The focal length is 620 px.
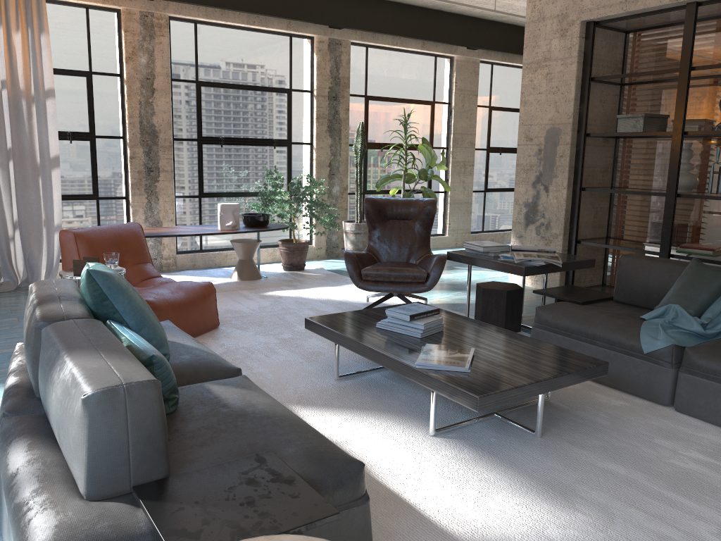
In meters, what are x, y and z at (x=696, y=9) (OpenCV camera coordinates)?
(2.68, -2.08, 4.98)

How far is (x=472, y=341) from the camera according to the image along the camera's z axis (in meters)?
3.41

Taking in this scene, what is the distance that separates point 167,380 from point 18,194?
4401 millimetres

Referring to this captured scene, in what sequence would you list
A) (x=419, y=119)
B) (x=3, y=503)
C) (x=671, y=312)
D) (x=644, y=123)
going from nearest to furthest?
(x=3, y=503), (x=671, y=312), (x=644, y=123), (x=419, y=119)

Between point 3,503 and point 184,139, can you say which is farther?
point 184,139

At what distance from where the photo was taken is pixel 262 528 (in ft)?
5.06

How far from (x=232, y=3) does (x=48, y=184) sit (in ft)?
8.78

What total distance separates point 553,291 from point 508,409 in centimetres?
143

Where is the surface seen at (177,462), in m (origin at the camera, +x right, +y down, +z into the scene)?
(-0.56, 0.59, 1.91)

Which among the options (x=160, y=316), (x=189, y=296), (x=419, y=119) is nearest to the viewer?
(x=160, y=316)

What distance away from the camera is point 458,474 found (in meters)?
2.60

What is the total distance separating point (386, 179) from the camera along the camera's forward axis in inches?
312

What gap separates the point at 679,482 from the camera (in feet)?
8.42

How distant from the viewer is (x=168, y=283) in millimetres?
4555

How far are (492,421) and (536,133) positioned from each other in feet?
13.0

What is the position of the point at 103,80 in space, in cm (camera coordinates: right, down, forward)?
(-260, -192, 632)

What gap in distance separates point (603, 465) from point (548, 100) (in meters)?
4.31

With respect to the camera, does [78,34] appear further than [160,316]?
Yes

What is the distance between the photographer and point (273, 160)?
24.6 ft

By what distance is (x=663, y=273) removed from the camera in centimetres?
392

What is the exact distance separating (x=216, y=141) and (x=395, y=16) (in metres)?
2.79

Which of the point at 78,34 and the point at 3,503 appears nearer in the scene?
the point at 3,503

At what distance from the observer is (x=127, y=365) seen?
1821 mm
